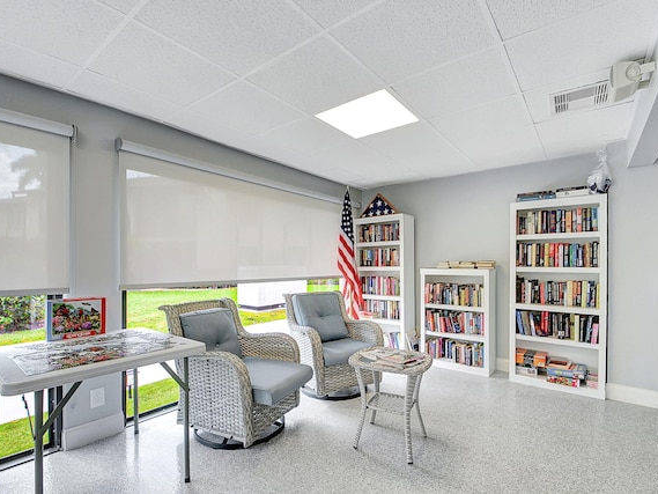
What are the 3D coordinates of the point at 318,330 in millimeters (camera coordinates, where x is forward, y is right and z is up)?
(3602, -113, -858)

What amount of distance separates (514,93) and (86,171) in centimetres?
309

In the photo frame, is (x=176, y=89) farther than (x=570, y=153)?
No

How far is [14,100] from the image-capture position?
2.23m

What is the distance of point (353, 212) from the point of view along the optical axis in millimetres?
5273

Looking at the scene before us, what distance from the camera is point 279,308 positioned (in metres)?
4.36

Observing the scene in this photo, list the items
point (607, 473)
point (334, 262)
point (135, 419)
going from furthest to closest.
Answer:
point (334, 262), point (135, 419), point (607, 473)

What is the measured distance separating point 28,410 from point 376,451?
224cm

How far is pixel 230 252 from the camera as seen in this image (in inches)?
138

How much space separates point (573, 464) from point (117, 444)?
3.12 m

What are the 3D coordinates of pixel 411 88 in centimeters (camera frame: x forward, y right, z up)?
(231, 53, 104)

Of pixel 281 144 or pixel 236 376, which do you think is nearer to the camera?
pixel 236 376

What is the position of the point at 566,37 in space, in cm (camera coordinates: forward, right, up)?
(180, 120, 106)

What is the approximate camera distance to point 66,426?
7.90 feet

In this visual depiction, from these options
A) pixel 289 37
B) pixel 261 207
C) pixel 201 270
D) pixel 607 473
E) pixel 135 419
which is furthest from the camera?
pixel 261 207

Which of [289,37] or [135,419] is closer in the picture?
[289,37]

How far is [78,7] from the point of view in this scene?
1.56 m

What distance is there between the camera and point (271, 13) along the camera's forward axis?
1611 mm

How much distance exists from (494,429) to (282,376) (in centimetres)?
173

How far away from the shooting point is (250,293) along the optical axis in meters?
4.09

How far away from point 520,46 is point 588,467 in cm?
259

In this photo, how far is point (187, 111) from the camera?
105 inches

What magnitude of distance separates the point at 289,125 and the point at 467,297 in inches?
114
